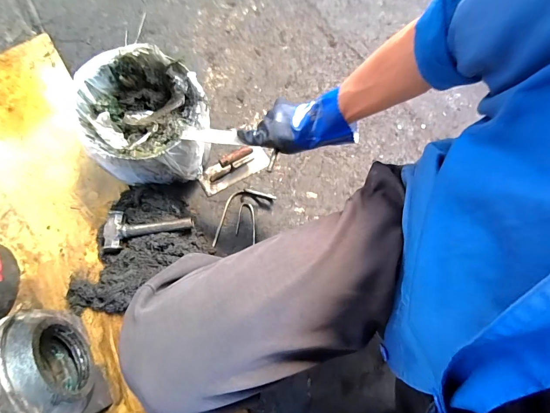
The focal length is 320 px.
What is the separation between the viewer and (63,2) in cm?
114.3

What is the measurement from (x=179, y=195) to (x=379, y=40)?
0.852m

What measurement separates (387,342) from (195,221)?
566 millimetres

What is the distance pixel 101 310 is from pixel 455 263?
0.771 metres

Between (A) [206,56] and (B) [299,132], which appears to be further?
(A) [206,56]

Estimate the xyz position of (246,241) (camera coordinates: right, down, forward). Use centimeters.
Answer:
(-7.1, 8.9, 80.0)

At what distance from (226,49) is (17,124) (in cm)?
68.1

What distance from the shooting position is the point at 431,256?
29.2 cm

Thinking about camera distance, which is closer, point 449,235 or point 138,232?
point 449,235

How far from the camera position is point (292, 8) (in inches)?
43.96

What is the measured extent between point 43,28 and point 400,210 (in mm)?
1342

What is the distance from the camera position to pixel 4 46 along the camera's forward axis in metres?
1.078

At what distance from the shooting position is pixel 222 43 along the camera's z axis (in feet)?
3.480

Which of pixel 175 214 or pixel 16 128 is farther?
pixel 16 128

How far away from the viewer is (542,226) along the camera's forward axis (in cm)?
19.0

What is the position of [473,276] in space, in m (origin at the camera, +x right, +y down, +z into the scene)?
(0.160, 0.057, 0.255)

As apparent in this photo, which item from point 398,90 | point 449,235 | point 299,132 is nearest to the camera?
point 449,235

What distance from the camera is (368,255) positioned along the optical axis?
353mm

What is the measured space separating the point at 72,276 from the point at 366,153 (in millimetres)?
838

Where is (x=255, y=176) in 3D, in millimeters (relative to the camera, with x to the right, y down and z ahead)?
(-55, -83, 880)

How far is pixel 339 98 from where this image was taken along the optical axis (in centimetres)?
51.1

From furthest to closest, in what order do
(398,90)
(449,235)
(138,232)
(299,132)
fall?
(138,232)
(299,132)
(398,90)
(449,235)

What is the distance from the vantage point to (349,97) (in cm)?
49.7
